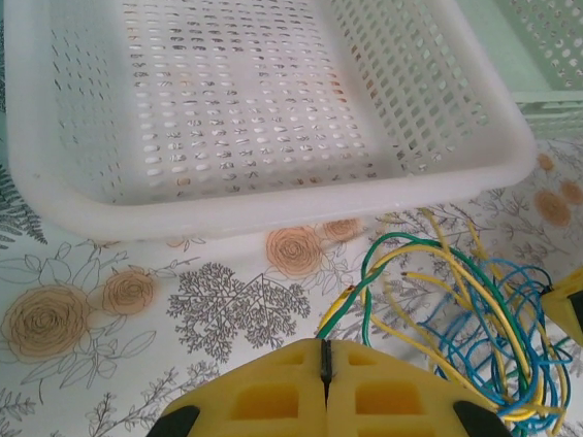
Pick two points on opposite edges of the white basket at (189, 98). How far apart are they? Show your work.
True size ≈ 26.2 cm
Opposite edges: (7, 102), (513, 102)
Size in the image = 513 − 7 = 506 px
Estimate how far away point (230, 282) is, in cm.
25.2
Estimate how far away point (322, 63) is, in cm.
36.4
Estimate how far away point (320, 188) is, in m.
0.18
